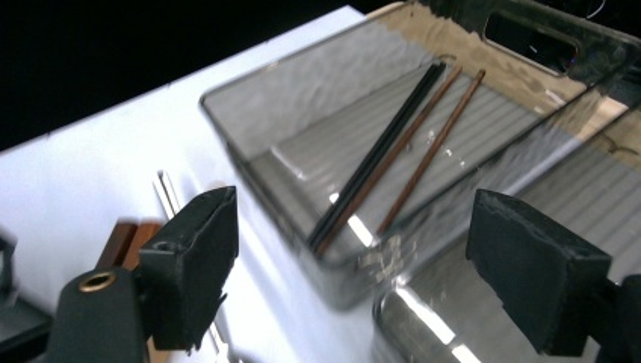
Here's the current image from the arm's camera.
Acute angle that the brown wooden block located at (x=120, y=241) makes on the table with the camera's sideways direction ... 85 degrees
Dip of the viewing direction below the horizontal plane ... 53 degrees
